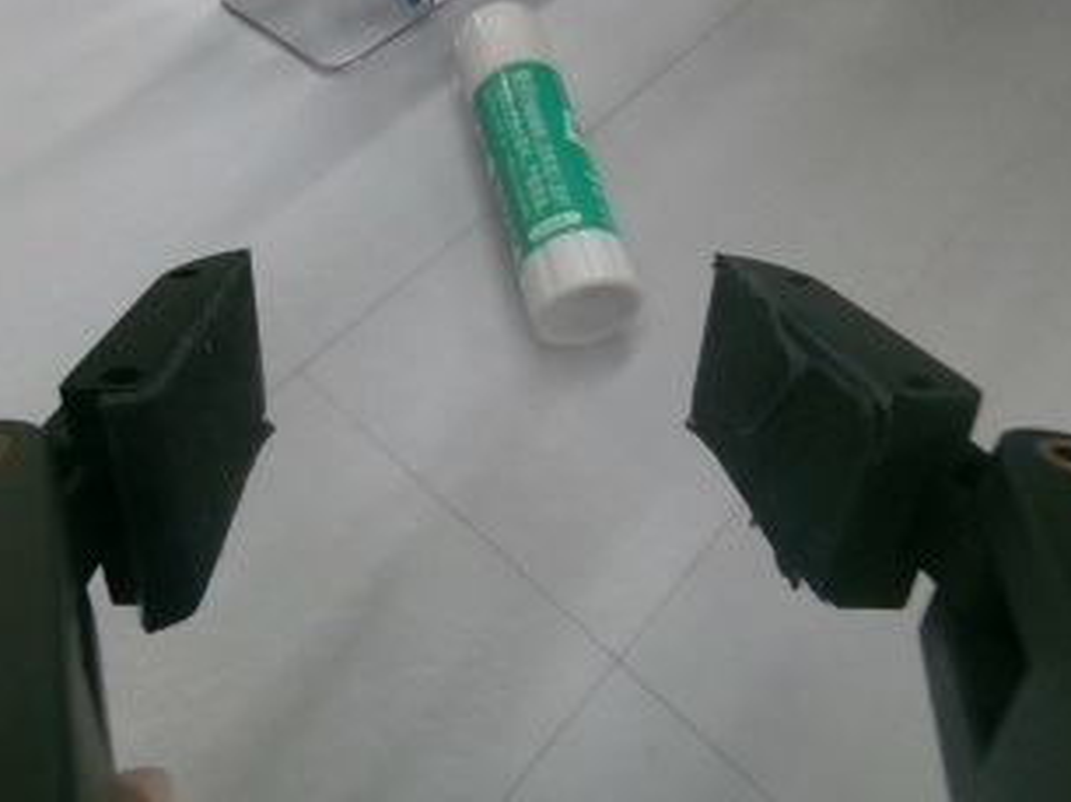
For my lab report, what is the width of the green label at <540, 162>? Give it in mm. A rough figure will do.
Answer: 21 mm
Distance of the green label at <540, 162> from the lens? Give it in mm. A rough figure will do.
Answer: 176 mm
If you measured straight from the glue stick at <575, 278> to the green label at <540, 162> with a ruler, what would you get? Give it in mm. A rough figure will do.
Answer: 33 mm
